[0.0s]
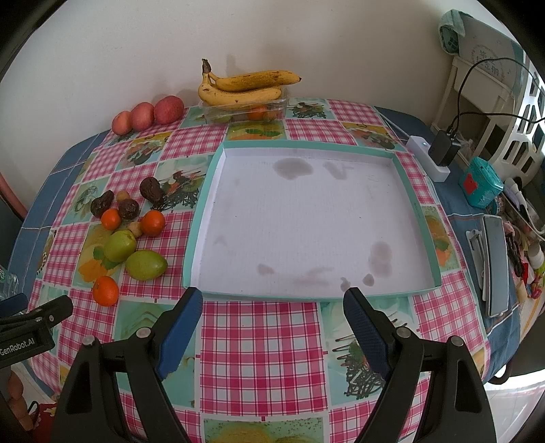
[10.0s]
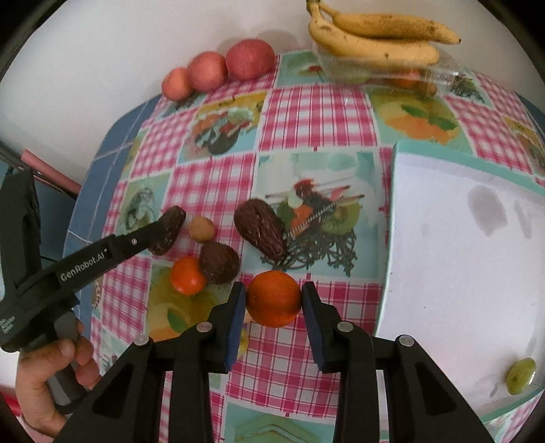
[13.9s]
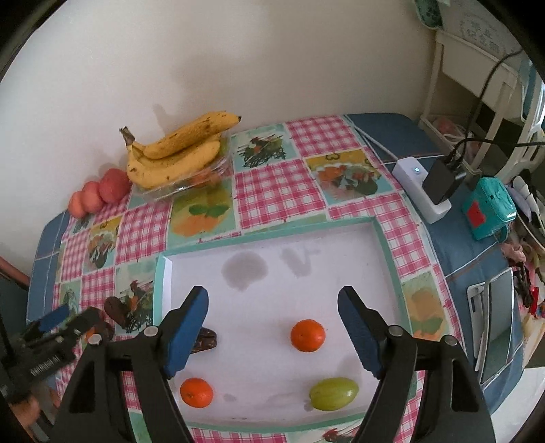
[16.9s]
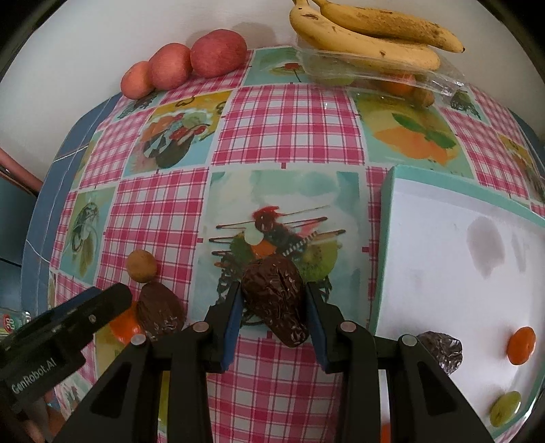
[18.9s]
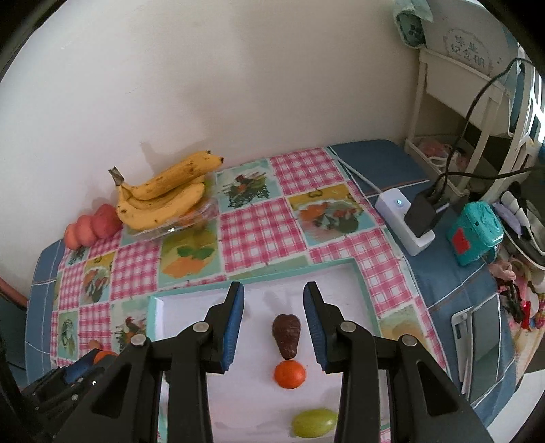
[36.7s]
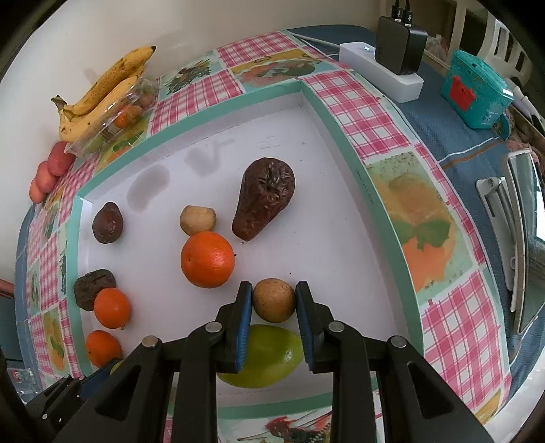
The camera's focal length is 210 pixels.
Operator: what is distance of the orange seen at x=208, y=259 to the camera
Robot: about 11.4 centimetres
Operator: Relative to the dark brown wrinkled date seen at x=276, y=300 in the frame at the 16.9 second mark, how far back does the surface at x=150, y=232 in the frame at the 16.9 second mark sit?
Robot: about 5.6 centimetres
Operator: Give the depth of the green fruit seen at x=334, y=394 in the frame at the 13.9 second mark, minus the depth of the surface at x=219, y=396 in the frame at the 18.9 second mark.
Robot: -4.7 centimetres
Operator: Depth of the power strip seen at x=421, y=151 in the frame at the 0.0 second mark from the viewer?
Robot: about 32.2 centimetres
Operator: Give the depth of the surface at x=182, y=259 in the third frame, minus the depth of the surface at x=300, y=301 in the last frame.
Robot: 17.4 centimetres
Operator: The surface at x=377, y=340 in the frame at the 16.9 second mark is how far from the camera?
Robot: about 7.2 centimetres
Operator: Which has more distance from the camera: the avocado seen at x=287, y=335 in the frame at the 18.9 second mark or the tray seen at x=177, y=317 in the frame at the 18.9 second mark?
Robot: the tray
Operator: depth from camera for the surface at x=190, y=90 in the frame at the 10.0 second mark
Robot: about 30.3 centimetres
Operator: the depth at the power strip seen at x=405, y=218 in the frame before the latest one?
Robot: about 26.9 centimetres
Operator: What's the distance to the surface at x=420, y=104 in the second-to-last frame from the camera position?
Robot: about 33.3 centimetres
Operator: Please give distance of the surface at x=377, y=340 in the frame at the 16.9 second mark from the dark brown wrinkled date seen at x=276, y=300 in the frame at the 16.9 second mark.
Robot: about 5.4 centimetres
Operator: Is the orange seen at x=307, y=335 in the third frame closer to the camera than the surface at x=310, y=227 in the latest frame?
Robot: no
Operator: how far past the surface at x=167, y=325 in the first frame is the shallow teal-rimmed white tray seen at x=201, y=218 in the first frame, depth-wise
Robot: about 17.1 centimetres
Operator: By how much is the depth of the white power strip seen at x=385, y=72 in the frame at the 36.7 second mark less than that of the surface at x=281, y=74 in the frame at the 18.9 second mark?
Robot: 15.6 centimetres
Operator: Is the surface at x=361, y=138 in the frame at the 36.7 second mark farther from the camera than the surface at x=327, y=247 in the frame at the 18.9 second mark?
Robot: no
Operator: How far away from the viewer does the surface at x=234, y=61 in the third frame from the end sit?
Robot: about 20.1 centimetres
